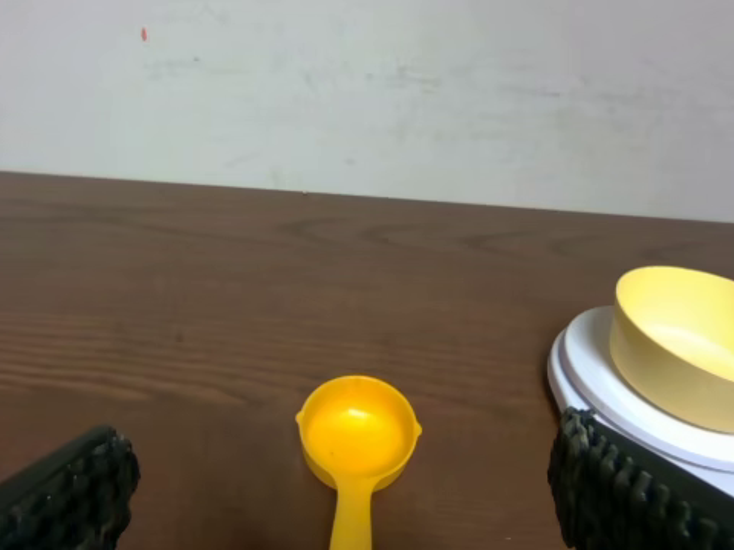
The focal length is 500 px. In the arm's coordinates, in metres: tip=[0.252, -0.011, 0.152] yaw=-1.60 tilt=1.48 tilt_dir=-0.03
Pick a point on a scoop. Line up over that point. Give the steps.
Scoop: pixel (360, 431)
Spot straight below the gripper: below the image
Offset right in the image ≈ 0.025 m
Offset up in the image ≈ 0.136 m
Image right, in the arm's axes = (cos(yaw), sin(yaw)) = (cos(-1.60), sin(-1.60)) = (-0.029, -1.000)
Image up, in the arm's axes = (-sin(yaw), cos(yaw)) = (1.000, -0.029)
Move = offset right × image right + offset up × image up = 0.025 × (-0.029, -1.000) + 0.136 × (1.000, -0.029) = (0.135, -0.029) m
New position = tip + move = (0.252, -0.011) + (0.135, -0.029) = (0.387, -0.040) m
Distance to move = √(0.135² + (-0.029)²) = 0.138 m
Lined up to begin with (within 0.02 m)? 0.138 ≥ 0.02, so no
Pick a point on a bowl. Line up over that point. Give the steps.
Bowl: pixel (714, 356)
Spot straight below the gripper: below the image
Offset right in the image ≈ 0.257 m
Offset up in the image ≈ 0.188 m
Image right, in the arm's axes = (cos(yaw), sin(yaw)) = (cos(-1.60), sin(-1.60)) = (-0.029, -1.000)
Image up, in the arm's axes = (-sin(yaw), cos(yaw)) = (1.000, -0.029)
Move = offset right × image right + offset up × image up = 0.257 × (-0.029, -1.000) + 0.188 × (1.000, -0.029) = (0.181, -0.262) m
New position = tip + move = (0.252, -0.011) + (0.181, -0.262) = (0.433, -0.273) m
Distance to move = √(0.181² + (-0.262)²) = 0.318 m
Lined up to begin with (within 0.02 m)? 0.318 ≥ 0.02, so no
